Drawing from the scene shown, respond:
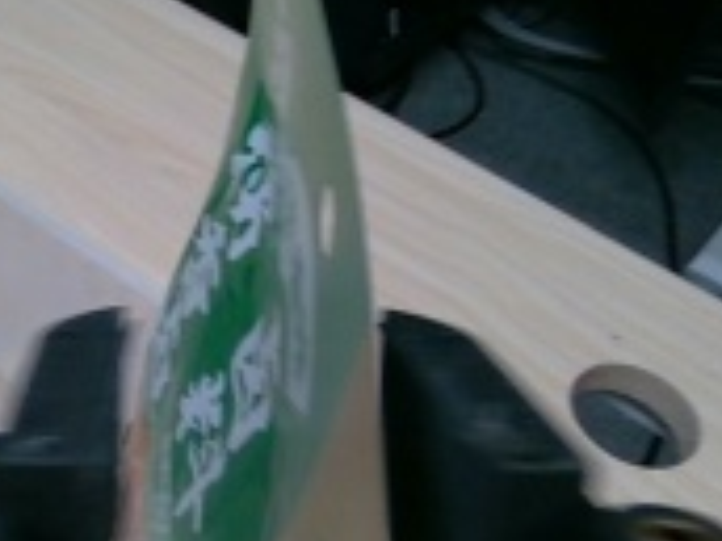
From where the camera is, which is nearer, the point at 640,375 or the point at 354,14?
the point at 640,375

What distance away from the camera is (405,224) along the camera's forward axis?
0.442 meters

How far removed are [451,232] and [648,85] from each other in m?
1.184

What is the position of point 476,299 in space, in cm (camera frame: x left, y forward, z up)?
(-4.8, 41.6, -1.3)

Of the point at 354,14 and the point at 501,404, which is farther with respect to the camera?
the point at 354,14

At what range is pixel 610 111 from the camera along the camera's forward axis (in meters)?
1.773

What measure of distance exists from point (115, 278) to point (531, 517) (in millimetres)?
211

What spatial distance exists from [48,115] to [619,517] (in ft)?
1.404

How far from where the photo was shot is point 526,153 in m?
1.655

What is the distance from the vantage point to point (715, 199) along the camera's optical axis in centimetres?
164.7

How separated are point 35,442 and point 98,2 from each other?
0.504m

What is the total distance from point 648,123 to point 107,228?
1.282m

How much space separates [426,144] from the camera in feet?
1.592

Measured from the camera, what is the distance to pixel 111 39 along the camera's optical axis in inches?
19.84

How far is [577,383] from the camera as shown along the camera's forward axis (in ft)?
1.306

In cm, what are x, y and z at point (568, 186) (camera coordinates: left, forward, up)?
(-32.8, 161.3, 13.5)

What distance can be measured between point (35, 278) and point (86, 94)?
0.668 ft

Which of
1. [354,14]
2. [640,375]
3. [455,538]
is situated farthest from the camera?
[354,14]

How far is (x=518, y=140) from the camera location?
1.676m

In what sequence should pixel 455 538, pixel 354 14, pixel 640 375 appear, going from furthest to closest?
pixel 354 14 > pixel 640 375 > pixel 455 538

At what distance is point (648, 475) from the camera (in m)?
0.370

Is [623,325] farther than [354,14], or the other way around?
[354,14]

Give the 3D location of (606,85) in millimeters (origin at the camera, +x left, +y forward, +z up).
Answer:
(-434, 1825, 336)
